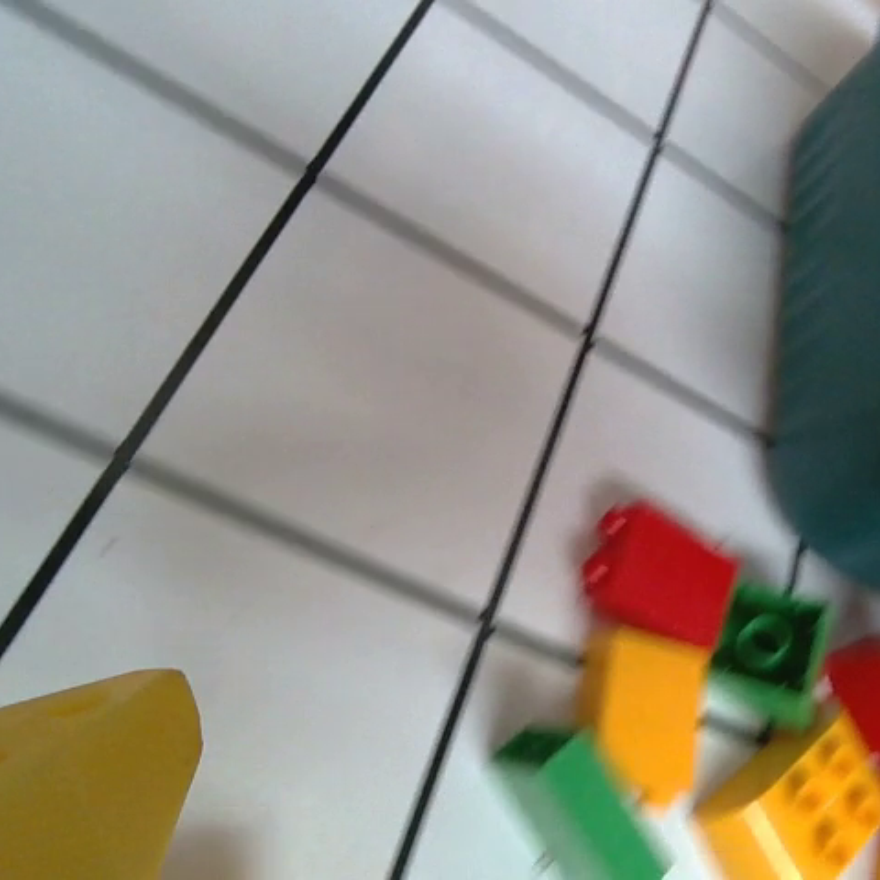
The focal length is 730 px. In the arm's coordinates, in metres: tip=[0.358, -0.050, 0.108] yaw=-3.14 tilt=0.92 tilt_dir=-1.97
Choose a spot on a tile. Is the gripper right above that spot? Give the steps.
Tile: at (112, 215)
Spot straight below the gripper: (364, 714)
Offset right in the picture ≈ -0.077 m
Offset up in the picture ≈ 0.121 m
Picture right, in the arm's axes = (cos(yaw), sin(yaw)) = (cos(-3.14), sin(-3.14)) = (-1.000, -0.002)
Picture up, in the arm's axes = (-sin(yaw), cos(yaw)) = (0.002, -1.000)
Move = offset right × picture right + offset up × picture up = -0.077 × (-1.000, -0.002) + 0.121 × (0.002, -1.000) = (0.077, -0.121) m
Target = tip + move = (0.358, -0.050) + (0.077, -0.121) = (0.435, -0.171) m
Length of the move = √(0.077² + (-0.121)²) = 0.143 m
Lined up (within 0.02 m)? 0.143 ≥ 0.02, so no
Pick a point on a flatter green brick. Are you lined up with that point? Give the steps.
Flatter green brick: at (556, 778)
Spot straight below the gripper: (364, 714)
Offset right in the picture ≈ 0.037 m
Offset up in the picture ≈ -0.013 m
Picture right, in the arm's axes = (cos(yaw), sin(yaw)) = (cos(-3.14), sin(-3.14)) = (-1.000, -0.002)
Picture up, in the arm's axes = (-sin(yaw), cos(yaw)) = (0.002, -1.000)
Move = offset right × picture right + offset up × picture up = 0.037 × (-1.000, -0.002) + (-0.013) × (0.002, -1.000) = (-0.037, 0.013) m
Target = tip + move = (0.358, -0.050) + (-0.037, 0.013) = (0.321, -0.037) m
Length of the move = √((-0.037)² + 0.013²) = 0.039 m
Lined up (within 0.02 m)? 0.039 ≥ 0.02, so no
